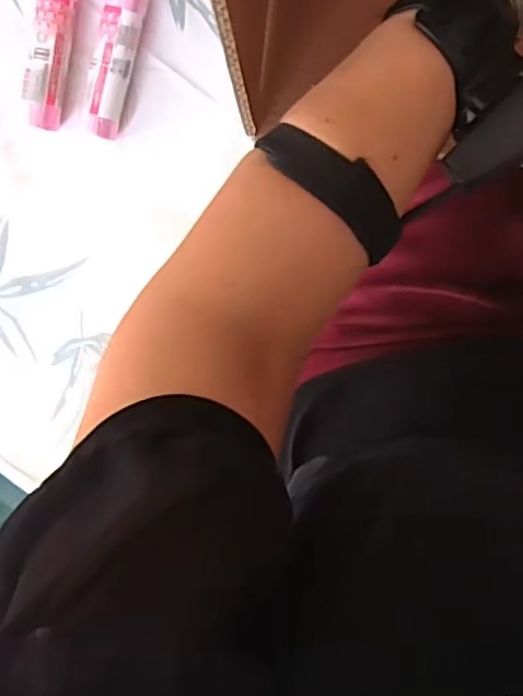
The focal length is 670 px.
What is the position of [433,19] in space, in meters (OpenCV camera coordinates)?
(0.070, -0.135, 0.262)

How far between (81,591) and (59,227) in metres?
0.416

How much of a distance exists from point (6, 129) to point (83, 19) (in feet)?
0.348

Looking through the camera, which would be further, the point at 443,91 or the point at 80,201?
the point at 80,201

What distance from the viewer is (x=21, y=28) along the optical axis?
0.514 m

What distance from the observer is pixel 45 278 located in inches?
22.05

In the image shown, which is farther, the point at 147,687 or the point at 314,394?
the point at 314,394

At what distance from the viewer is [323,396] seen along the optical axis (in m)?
0.458

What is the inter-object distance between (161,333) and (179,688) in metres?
0.120

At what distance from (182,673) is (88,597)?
31 millimetres

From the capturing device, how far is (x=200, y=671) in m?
0.182

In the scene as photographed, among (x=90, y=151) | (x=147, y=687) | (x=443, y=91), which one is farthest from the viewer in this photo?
(x=90, y=151)

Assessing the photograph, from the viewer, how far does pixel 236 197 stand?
26.8cm

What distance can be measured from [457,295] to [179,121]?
0.857ft

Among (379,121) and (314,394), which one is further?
(314,394)

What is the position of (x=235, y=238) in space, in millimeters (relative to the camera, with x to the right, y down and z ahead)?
(-10, -43, 261)

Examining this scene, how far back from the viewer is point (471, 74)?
274 mm

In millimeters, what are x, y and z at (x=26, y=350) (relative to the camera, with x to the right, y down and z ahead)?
(-195, 0, 577)

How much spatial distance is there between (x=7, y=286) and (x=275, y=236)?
368mm

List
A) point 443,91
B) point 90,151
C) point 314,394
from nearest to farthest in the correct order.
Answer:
point 443,91, point 314,394, point 90,151

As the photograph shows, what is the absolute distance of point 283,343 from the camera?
11.07 inches

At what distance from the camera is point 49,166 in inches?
20.98

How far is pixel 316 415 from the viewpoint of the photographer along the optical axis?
0.457m
